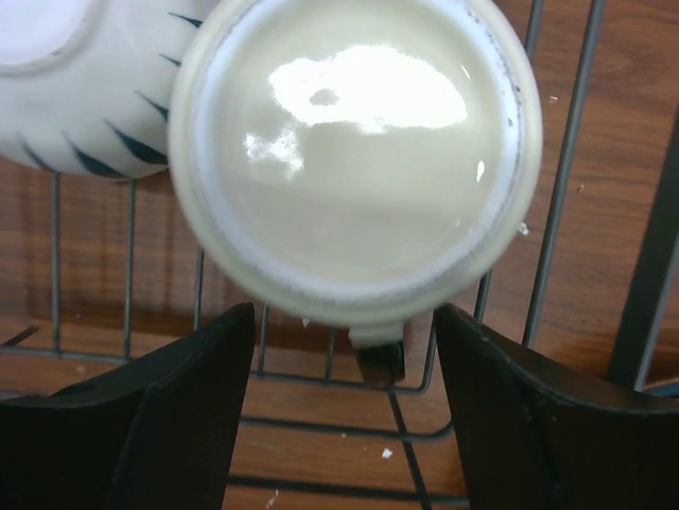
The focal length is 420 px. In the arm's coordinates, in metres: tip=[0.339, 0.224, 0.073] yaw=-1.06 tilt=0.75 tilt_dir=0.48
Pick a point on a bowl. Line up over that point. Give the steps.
Bowl: pixel (88, 66)
Going straight down, the gripper lands at: (344, 311)
Offset right in the picture ≈ -0.072 m
Offset up in the picture ≈ 0.077 m
Picture right, in the arm's axes = (cos(yaw), sin(yaw)) = (cos(-1.06), sin(-1.06)) = (0.489, -0.872)
Picture up, in the arm's axes = (-sin(yaw), cos(yaw)) = (0.872, 0.489)
Move = offset right · picture right + offset up · picture up = -0.072 · (0.489, -0.872) + 0.077 · (0.872, 0.489) = (0.032, 0.100) m
Target = tip + move = (0.339, 0.224) + (0.032, 0.100) = (0.371, 0.324) m
Length of the move = √(0.032² + 0.100²) = 0.105 m
Lined up to begin with (within 0.02 m)? 0.105 ≥ 0.02, so no
